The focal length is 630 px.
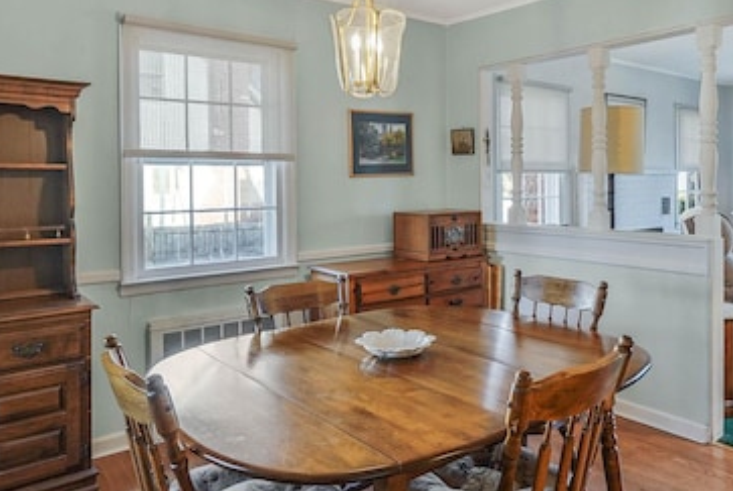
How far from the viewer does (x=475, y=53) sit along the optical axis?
14.3 ft

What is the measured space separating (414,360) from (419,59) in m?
2.88

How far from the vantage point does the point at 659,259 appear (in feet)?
11.1

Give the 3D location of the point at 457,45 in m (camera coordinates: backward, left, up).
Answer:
(-4.52, -0.68, 1.50)

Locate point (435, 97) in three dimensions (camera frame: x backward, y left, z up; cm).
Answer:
(-459, -52, 111)

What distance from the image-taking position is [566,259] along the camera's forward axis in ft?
12.8

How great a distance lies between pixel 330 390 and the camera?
6.32 ft

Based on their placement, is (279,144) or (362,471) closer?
(362,471)

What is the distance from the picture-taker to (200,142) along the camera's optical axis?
11.6ft

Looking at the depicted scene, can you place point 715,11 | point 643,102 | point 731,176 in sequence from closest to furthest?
point 715,11 → point 643,102 → point 731,176

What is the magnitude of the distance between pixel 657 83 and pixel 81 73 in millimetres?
5799

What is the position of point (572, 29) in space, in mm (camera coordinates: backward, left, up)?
(-3680, -1279, 1340)

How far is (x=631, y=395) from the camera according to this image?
3650 millimetres

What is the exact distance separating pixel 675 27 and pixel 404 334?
7.49ft

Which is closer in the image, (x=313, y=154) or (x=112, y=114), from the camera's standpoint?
(x=112, y=114)

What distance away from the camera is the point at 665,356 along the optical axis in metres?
3.43

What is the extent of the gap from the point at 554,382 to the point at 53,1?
294cm

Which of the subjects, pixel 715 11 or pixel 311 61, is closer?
pixel 715 11

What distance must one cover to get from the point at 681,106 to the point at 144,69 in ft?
19.5

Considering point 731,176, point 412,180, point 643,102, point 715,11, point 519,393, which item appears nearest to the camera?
point 519,393

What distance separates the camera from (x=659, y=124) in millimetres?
6579

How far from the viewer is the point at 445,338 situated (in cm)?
244

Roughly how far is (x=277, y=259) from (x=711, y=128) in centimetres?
259
